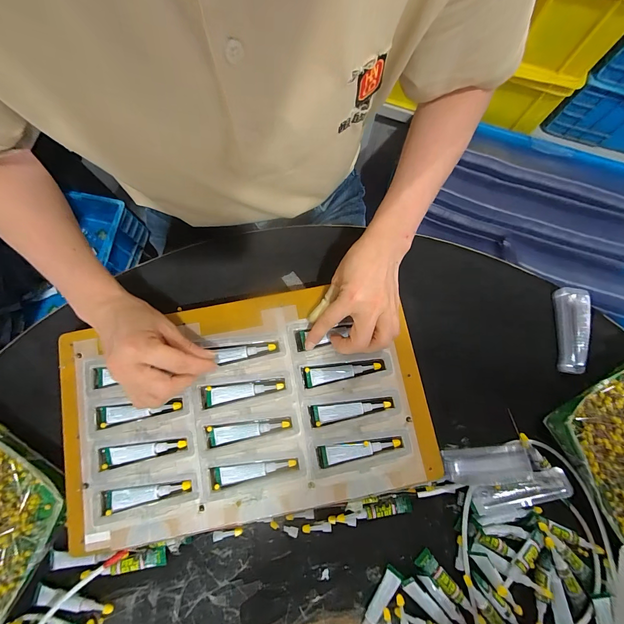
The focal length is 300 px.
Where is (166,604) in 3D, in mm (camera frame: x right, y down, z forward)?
(-154, 310, 320)

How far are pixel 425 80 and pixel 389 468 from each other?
0.363m

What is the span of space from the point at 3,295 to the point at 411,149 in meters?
0.874

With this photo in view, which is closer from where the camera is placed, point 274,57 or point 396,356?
point 274,57

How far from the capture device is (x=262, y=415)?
0.321 meters

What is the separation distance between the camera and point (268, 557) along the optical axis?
0.329 metres

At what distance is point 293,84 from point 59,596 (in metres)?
0.519

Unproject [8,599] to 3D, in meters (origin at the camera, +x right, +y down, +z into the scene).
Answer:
(-0.316, 0.298, 0.314)

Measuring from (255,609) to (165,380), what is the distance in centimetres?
26.8

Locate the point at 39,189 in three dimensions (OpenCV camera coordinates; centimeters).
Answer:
(-26.1, -11.7, 28.9)

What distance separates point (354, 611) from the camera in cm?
31.8

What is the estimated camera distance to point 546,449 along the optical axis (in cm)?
34.2

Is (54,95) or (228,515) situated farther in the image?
(228,515)

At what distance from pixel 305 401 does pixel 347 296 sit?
0.121m

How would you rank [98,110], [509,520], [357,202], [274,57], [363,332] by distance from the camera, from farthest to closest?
[357,202]
[509,520]
[363,332]
[98,110]
[274,57]

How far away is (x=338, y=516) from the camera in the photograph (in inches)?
12.99

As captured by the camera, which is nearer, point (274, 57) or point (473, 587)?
point (274, 57)

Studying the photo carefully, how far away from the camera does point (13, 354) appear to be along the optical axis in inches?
14.99

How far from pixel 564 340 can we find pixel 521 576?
0.257 m

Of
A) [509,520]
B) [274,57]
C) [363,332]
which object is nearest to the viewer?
[274,57]

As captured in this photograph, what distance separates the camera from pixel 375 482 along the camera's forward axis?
30.6 centimetres

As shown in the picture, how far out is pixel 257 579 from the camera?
32.6 cm

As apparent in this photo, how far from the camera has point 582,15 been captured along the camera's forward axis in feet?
1.442
